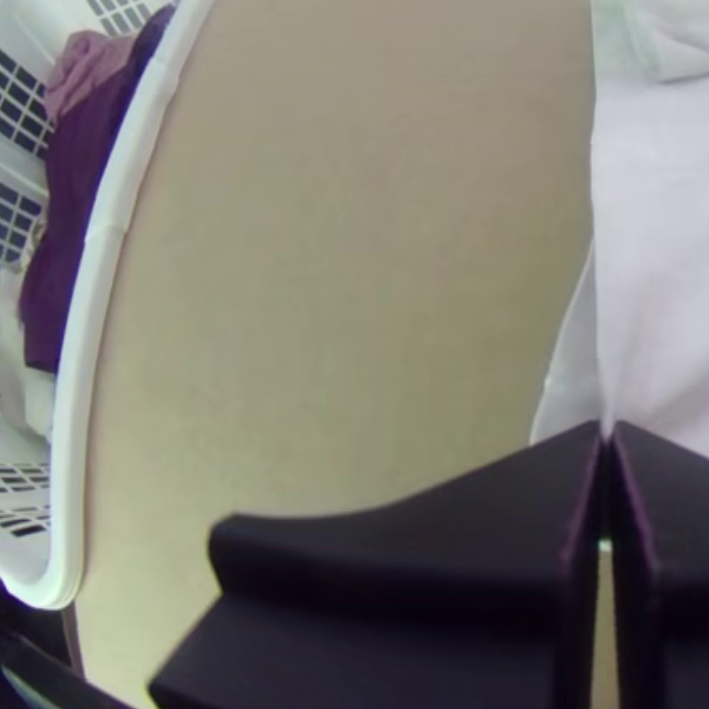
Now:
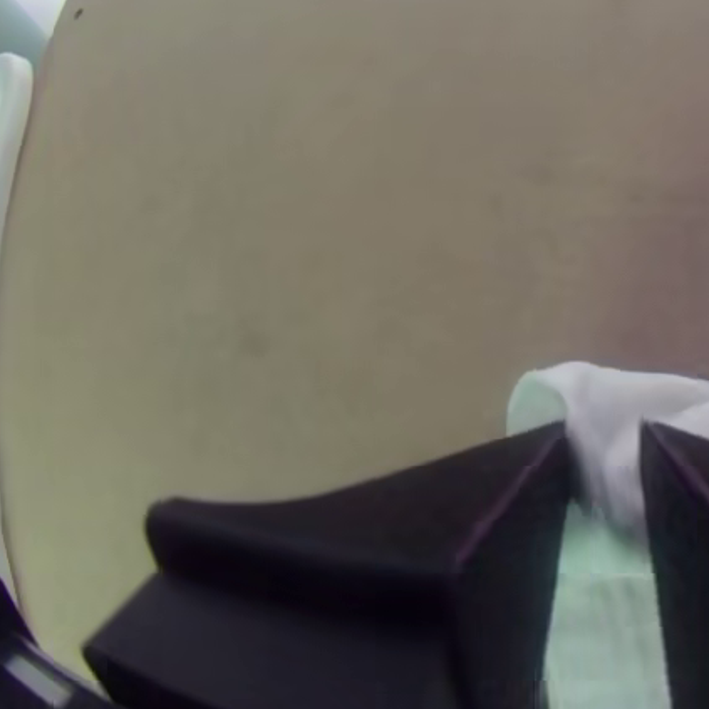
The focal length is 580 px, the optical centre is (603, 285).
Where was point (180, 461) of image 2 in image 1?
[385, 27]
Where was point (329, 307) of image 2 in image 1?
out of view
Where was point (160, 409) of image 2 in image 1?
[377, 6]
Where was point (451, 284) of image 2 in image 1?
out of view
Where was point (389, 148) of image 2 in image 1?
out of view
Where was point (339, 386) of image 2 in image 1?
out of view
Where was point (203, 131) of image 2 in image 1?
out of view
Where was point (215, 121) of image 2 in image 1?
out of view
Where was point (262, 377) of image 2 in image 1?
out of view
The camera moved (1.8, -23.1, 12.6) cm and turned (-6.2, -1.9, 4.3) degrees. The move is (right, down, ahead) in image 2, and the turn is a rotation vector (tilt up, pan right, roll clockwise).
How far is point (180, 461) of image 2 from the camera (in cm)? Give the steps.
Same point in image 1: (385, 27)
Lens distortion: too large to triangulate
Depth ≈ 15.4 cm
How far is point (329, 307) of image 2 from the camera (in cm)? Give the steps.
Same point in image 1: out of view, so can't triangulate
Depth ≈ 16.7 cm
